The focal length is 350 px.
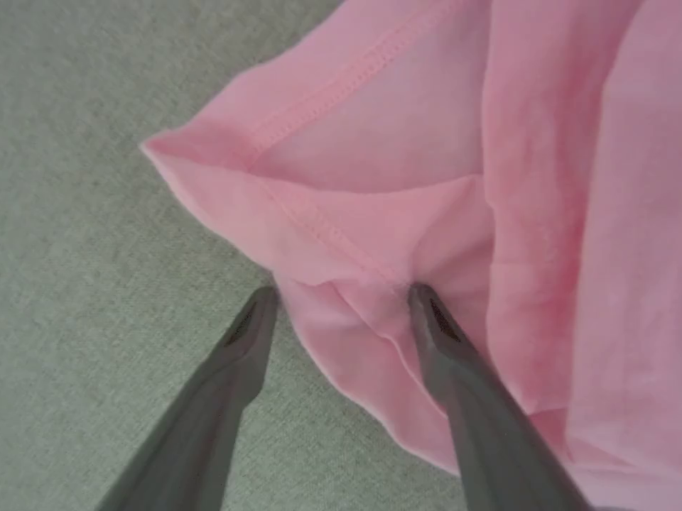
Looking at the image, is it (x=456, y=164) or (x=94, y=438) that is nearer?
(x=456, y=164)

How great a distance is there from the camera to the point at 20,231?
121 millimetres

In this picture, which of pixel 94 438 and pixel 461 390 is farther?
pixel 94 438

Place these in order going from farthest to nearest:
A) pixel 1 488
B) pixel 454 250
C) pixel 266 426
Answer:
1. pixel 1 488
2. pixel 266 426
3. pixel 454 250

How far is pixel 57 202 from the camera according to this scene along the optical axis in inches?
4.56

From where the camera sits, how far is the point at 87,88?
0.354ft

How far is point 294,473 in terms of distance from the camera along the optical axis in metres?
0.112

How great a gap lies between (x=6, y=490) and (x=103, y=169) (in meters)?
0.147

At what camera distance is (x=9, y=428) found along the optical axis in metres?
0.136

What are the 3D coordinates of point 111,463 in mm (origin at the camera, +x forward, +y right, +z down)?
(127, -83, 75)

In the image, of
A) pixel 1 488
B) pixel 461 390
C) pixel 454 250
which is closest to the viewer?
pixel 461 390

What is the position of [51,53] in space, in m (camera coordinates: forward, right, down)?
(0.110, -0.094, -0.066)

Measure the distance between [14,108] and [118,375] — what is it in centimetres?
9.8

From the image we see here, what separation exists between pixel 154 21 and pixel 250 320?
0.092 metres

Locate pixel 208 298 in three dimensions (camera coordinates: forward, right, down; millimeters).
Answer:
(108, -40, 13)

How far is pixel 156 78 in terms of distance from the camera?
10.2 centimetres

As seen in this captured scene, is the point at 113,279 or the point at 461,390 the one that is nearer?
the point at 461,390

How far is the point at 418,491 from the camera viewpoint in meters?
0.105

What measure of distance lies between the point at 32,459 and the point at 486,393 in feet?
0.571

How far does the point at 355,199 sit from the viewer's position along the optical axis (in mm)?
88

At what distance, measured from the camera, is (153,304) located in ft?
0.368

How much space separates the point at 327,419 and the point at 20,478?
0.452ft

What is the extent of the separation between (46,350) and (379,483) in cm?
12.3
